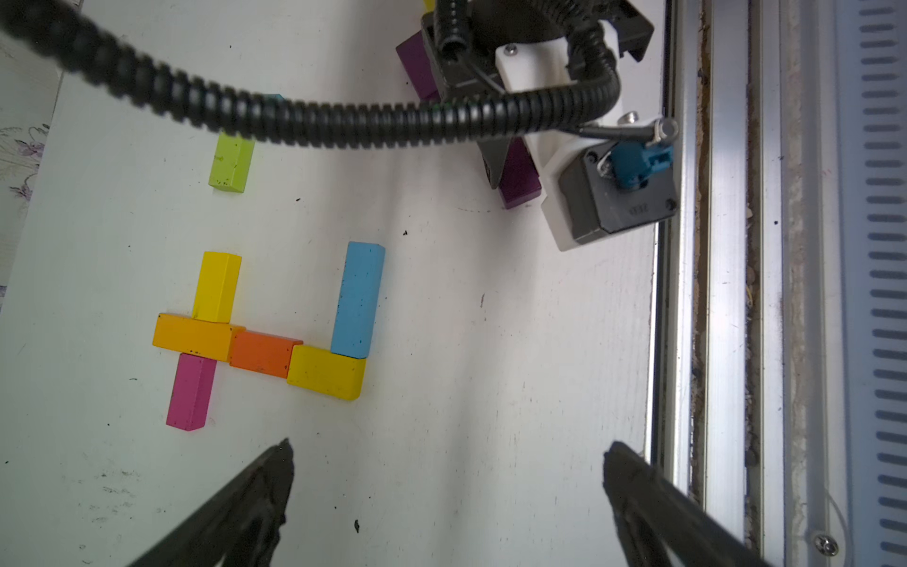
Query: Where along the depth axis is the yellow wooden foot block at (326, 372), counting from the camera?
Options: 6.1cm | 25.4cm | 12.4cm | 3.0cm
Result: 25.4cm
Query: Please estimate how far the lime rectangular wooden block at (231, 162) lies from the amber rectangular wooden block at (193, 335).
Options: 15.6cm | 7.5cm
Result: 15.6cm
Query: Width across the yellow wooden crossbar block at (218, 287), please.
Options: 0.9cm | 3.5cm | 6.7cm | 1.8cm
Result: 3.5cm
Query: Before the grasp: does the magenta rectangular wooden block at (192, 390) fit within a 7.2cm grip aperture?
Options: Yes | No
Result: Yes
